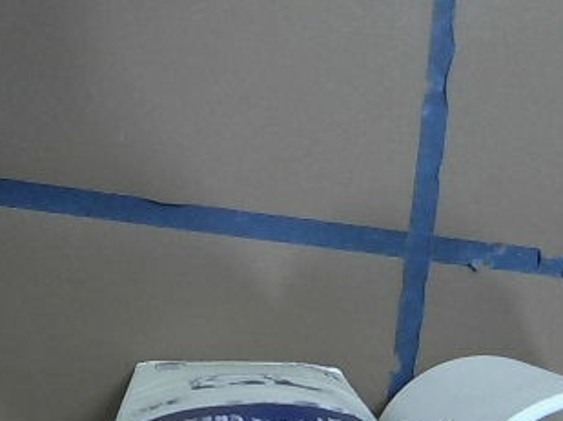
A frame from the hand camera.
Question: How far into the scene is the surface at 560,95, counting from the camera? Answer in a sentence.
Answer: The surface at 560,95 has a depth from the camera of 0.334 metres.

Question: How far is the surface at 11,97 from me, looking through this camera? Answer in a sentence.
Answer: From the lens, the surface at 11,97 is about 0.296 metres away.

Question: the depth at the surface at 115,50? Answer in a sentence.
Answer: Looking through the camera, the surface at 115,50 is about 0.303 metres away.

Question: the depth at the surface at 30,13? Answer in a sentence.
Answer: The distance between the camera and the surface at 30,13 comes out to 0.297 metres.

Question: How far from the camera would you say the surface at 68,64 is? Answer in a sentence.
Answer: The surface at 68,64 has a depth from the camera of 0.300 metres.

Question: Say the depth of the surface at 250,92. Answer in a sentence.
Answer: The distance from the camera to the surface at 250,92 is 0.312 metres.

